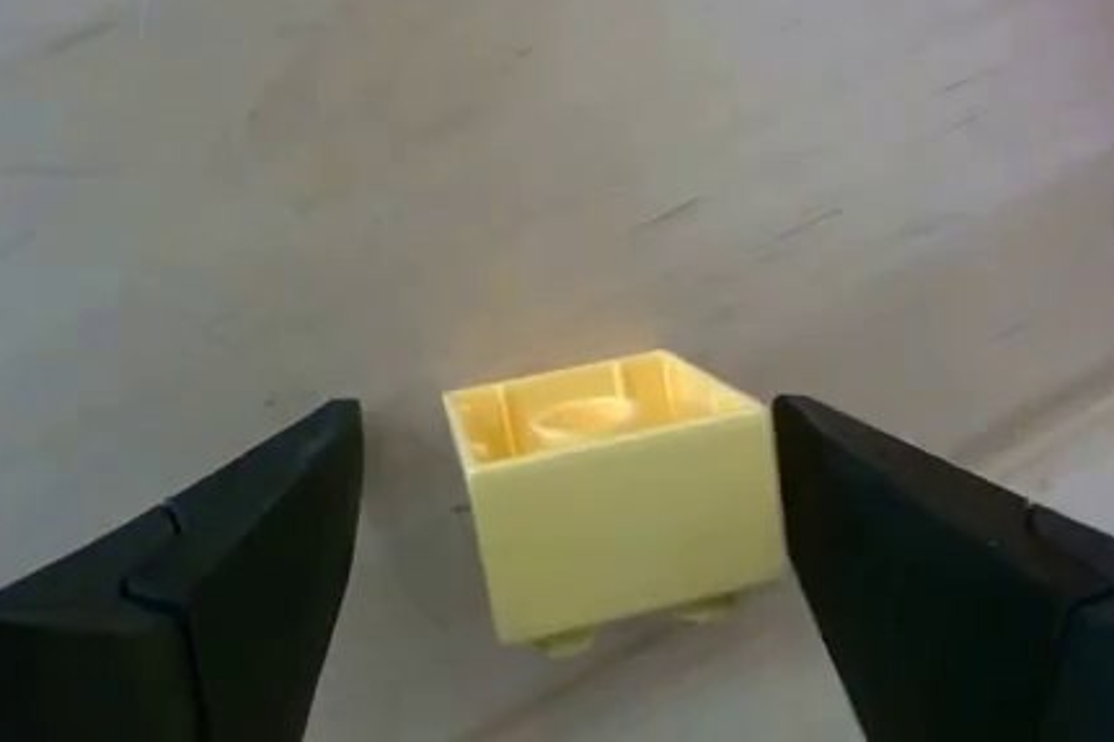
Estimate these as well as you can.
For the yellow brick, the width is 3.1 centimeters.
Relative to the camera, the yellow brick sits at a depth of 8.5 centimeters.
